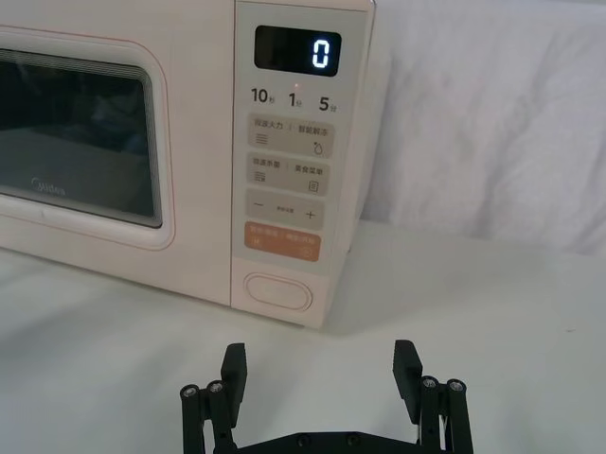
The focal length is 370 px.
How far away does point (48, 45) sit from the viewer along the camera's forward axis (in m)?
0.258

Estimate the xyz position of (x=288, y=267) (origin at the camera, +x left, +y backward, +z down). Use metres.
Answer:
(0.011, -0.285, 0.029)

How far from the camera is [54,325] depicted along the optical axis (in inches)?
11.69

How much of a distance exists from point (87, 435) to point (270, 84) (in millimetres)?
241

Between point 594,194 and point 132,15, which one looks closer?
point 132,15

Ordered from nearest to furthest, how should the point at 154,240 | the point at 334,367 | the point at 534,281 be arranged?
the point at 334,367 → the point at 154,240 → the point at 534,281

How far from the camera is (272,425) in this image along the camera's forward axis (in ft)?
0.793

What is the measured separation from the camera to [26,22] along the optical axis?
0.253 meters

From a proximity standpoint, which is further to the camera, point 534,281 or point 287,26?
point 534,281

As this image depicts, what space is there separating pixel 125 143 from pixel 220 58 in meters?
0.106

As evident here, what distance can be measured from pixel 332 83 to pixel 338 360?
0.674 ft

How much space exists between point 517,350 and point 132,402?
31.3 cm

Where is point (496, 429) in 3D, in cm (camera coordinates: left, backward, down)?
(-13.4, -25.4, 13.8)

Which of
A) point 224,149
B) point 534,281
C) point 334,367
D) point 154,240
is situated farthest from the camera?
point 534,281

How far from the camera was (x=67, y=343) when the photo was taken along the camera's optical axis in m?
0.282

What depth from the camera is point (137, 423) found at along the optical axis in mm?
233

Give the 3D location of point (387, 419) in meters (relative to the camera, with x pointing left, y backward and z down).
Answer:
(-0.059, -0.254, 0.130)

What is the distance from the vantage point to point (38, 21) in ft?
0.823

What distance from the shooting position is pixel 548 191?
1.776 ft

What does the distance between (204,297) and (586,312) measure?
1.266 ft

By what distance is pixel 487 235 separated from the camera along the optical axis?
1.931 feet

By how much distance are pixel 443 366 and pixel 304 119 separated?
0.223m

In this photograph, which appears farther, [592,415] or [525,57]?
[525,57]
